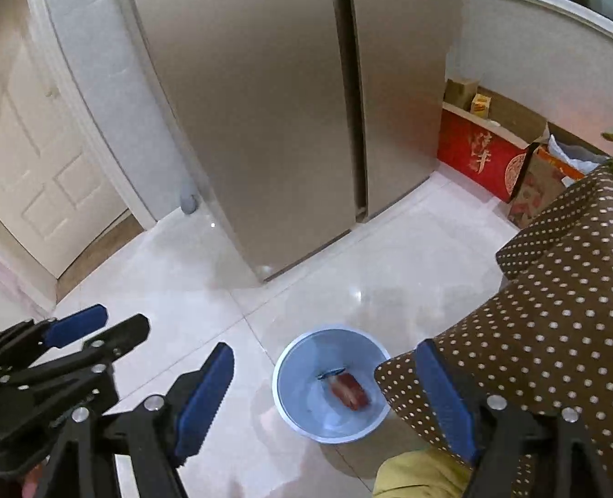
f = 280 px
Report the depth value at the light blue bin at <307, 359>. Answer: Approx. 25.1 inches.
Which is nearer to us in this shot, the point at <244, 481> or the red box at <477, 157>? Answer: The point at <244, 481>.
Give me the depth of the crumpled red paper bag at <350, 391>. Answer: Approx. 26.1 inches.
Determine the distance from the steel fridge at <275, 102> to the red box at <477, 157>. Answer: Approx. 37.6 inches.
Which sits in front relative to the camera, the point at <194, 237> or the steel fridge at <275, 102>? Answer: The steel fridge at <275, 102>.
